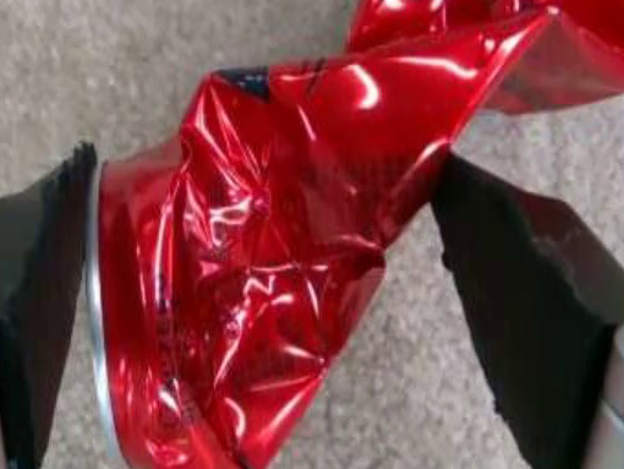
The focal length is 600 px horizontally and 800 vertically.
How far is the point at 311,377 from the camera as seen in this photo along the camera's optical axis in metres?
0.12

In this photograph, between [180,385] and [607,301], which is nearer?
[607,301]

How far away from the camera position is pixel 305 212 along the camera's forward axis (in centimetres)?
11.7

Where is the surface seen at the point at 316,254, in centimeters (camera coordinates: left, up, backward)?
(0.0, -0.3, -11.8)

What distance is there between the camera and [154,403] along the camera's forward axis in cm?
11.0

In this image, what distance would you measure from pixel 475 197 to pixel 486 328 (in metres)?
0.02

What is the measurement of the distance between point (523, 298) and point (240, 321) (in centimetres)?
4.8

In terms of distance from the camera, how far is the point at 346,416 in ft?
0.53

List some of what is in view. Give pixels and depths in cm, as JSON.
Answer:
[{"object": "crumpled red wrapper", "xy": [284, 168], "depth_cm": 11.5}]

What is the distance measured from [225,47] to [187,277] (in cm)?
7.2

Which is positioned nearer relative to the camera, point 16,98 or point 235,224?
point 235,224

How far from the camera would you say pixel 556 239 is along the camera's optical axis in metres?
0.10

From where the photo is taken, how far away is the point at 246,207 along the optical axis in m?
0.11

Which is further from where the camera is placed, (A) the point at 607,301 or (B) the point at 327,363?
(B) the point at 327,363

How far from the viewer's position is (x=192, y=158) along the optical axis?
0.370 feet

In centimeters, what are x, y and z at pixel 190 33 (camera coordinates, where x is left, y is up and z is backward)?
(3.5, 4.3, -16.7)

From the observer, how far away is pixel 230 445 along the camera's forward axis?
115 mm

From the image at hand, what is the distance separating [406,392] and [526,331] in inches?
2.49
